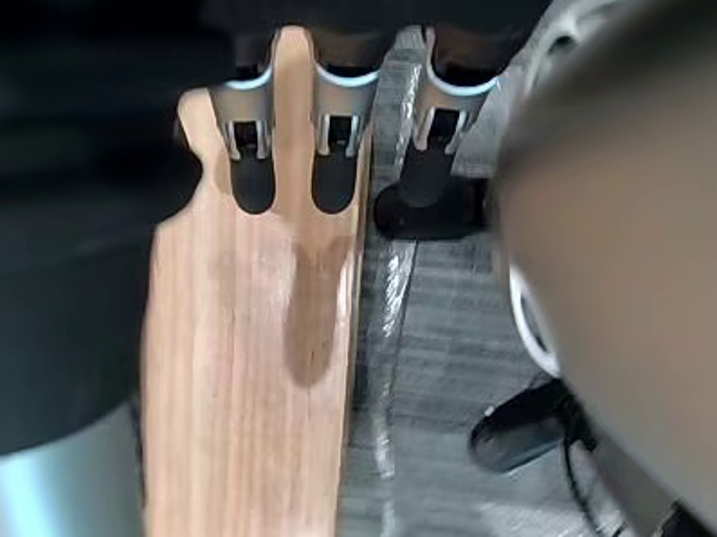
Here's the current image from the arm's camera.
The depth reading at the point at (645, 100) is 11 cm.
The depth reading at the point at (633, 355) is 12 cm.
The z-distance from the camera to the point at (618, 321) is 12 cm.
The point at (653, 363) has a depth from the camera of 12 cm.
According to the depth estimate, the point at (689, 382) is 11 cm from the camera.
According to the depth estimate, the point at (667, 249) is 11 cm from the camera.
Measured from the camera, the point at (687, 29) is 11 cm away.
